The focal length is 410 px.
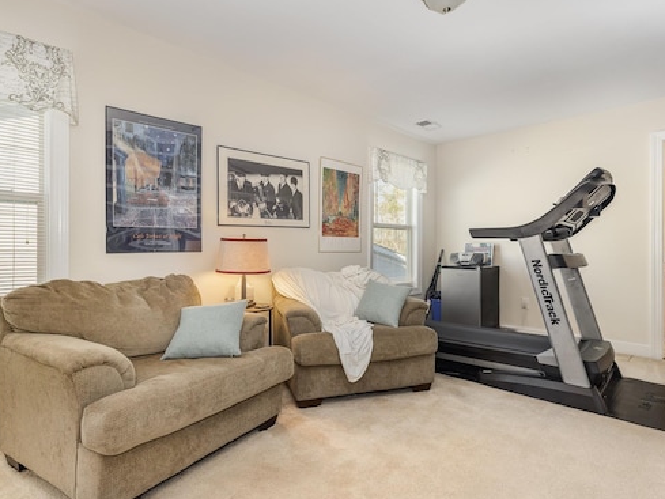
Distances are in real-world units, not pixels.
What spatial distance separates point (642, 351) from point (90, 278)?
4.73m

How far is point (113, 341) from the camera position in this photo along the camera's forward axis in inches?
85.2

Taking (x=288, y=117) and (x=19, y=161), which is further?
(x=288, y=117)

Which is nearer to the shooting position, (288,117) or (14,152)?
(14,152)

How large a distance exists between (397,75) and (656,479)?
3.06 meters

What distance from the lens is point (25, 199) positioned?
2370 mm

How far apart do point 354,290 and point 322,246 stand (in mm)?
701

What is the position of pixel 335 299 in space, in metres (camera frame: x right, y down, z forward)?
(0.03, 0.42, 3.39)

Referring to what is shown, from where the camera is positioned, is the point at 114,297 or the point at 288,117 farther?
the point at 288,117

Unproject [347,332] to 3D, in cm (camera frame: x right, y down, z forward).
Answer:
(11, 56, 277)

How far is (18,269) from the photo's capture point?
92.5 inches

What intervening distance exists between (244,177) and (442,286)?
8.61 feet

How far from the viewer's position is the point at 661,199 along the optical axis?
3744mm

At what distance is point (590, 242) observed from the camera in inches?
165

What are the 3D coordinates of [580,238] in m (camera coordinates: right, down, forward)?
(2.63, -0.11, 4.26)

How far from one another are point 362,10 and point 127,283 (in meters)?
2.15

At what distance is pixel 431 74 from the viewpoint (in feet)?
10.8

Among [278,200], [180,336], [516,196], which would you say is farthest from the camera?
[516,196]

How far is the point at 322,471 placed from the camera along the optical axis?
6.28 feet

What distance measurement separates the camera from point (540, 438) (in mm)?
2228

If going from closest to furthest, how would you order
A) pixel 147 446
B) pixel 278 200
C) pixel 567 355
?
pixel 147 446
pixel 567 355
pixel 278 200

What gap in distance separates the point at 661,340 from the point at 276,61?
4.26 meters

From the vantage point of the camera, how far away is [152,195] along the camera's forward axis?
9.30 feet
